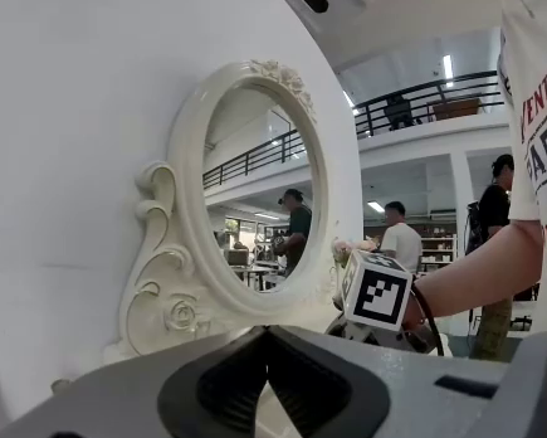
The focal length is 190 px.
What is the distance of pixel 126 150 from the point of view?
26.0cm

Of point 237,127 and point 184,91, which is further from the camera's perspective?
point 237,127

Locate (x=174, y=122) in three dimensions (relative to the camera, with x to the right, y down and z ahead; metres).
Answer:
(-0.190, -0.191, 0.324)

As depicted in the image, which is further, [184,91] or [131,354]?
[184,91]

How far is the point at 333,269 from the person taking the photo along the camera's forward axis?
0.684m

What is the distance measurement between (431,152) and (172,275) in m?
3.261

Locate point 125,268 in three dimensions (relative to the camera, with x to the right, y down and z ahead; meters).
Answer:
(-0.234, 0.076, 0.245)

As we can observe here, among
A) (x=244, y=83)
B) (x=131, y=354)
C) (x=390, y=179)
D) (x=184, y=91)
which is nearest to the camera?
(x=131, y=354)

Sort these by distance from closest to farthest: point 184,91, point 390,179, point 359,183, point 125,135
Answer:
point 125,135
point 184,91
point 359,183
point 390,179

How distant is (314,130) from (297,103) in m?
0.109

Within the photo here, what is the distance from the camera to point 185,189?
28.5cm

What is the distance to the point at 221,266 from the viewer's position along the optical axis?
0.326 metres

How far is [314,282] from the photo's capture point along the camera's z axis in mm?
580

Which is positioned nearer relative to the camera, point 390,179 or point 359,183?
point 359,183

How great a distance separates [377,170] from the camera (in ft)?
9.878

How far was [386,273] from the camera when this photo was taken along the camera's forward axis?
187 mm

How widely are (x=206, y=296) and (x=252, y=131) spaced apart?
41.2 centimetres

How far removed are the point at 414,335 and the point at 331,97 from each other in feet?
3.516

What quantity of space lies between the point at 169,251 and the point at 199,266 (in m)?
0.058

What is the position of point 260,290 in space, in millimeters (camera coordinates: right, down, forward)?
(-29, 172, 437)

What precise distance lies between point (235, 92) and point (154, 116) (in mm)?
210

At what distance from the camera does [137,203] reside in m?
0.271

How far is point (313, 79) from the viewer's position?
0.767 m
